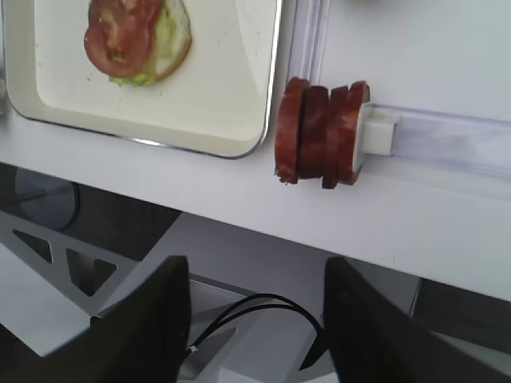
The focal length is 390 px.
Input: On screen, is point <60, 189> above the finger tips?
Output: Yes.
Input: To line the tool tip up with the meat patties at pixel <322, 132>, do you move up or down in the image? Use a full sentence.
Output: In the camera picture, the jaws need to travel toward the meat patties at pixel <322, 132> by going up.
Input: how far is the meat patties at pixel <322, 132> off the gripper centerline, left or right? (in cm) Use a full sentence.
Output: Centering the tool tip on the meat patties at pixel <322, 132> calls for a sideways translation of 3.8 centimeters to the right.
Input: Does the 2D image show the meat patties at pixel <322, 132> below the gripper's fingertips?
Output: No.
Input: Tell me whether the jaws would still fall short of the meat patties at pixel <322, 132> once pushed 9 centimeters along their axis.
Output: Yes.
